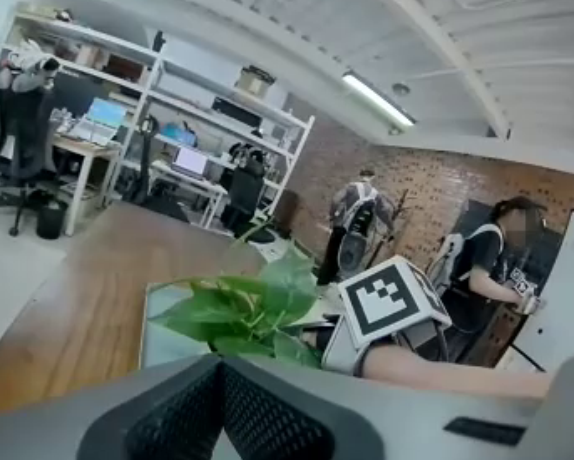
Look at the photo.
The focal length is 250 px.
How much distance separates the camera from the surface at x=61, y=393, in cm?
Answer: 17 centimeters
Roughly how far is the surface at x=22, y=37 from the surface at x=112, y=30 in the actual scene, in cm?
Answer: 162 centimeters
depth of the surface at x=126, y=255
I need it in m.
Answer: 0.48 meters
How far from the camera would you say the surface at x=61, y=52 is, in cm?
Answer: 191 centimeters
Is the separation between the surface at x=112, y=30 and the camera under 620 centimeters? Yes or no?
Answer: yes
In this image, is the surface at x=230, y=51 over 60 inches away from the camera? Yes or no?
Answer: yes
